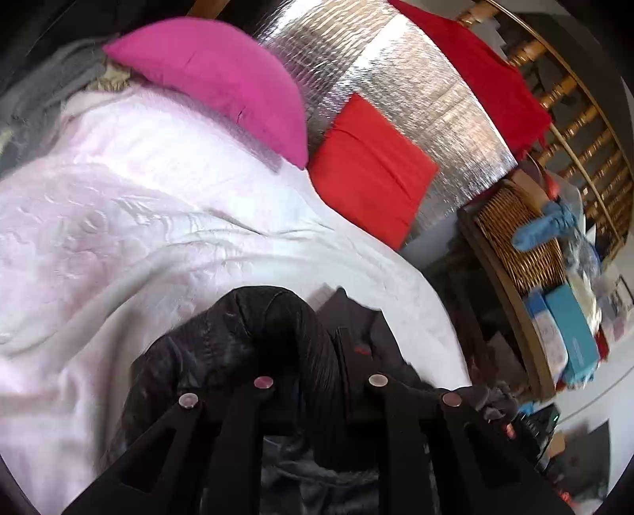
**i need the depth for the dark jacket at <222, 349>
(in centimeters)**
12.9 cm

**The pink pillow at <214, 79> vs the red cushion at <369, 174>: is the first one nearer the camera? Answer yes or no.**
yes

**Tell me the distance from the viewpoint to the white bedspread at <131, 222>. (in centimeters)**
21.4 cm

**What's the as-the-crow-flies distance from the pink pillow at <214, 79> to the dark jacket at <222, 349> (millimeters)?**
332 mm

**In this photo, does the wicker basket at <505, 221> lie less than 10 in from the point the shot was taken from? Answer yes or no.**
no

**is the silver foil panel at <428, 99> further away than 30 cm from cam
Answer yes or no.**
yes

